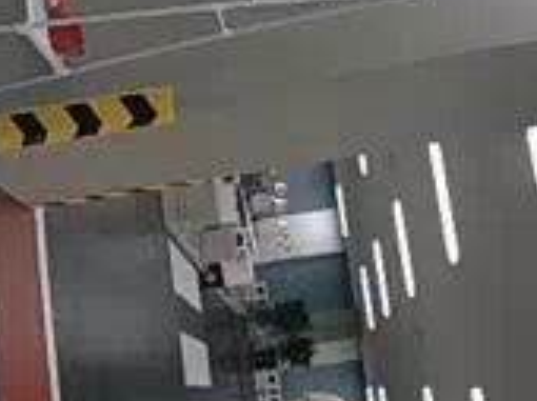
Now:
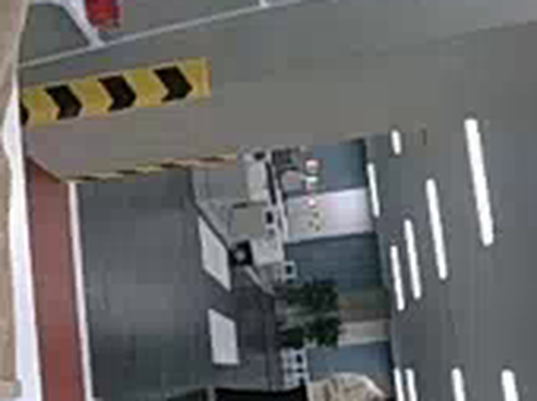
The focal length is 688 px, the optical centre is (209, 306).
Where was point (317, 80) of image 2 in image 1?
[280, 106]
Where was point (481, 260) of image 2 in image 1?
[448, 279]
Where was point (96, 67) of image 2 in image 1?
[60, 95]
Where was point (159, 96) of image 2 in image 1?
[125, 122]
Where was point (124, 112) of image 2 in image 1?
[90, 138]
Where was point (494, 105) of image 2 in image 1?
[452, 130]
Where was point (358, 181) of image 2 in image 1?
[327, 202]
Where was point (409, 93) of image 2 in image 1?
[370, 118]
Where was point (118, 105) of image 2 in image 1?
[84, 132]
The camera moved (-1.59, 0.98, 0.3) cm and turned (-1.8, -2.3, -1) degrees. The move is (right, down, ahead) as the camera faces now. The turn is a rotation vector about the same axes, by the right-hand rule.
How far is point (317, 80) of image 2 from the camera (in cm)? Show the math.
Match in image 1: (280, 106)
Lens distortion: small
With the camera's turn undone = (280, 106) rotated by (1.8, 2.3, 1) degrees = (313, 83)
Parallax in x = 313 − 317 = -4 px, too small to triangulate
Depth by eye ≈ 229.5 cm
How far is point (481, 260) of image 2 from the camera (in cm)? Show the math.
Match in image 1: (448, 279)
Lens distortion: small
With the camera's turn undone = (448, 279) rotated by (1.8, 2.3, 1) degrees = (480, 261)
Parallax in x = 480 − 481 = -1 px, too small to triangulate
Depth by eye ≈ 674.5 cm
